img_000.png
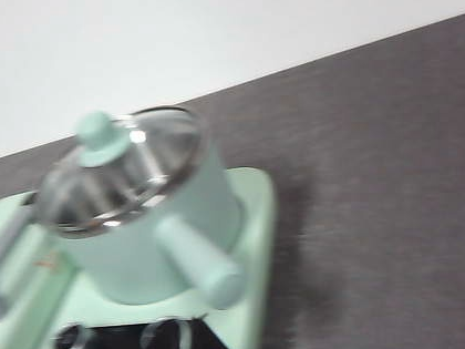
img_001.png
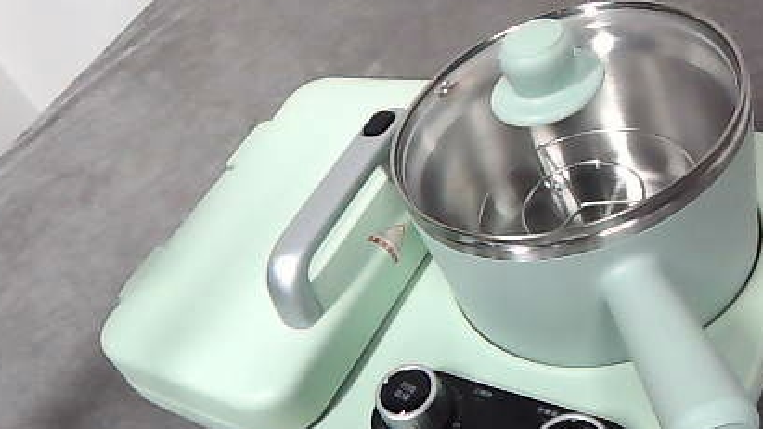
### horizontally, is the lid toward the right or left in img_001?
right

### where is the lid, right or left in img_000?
left

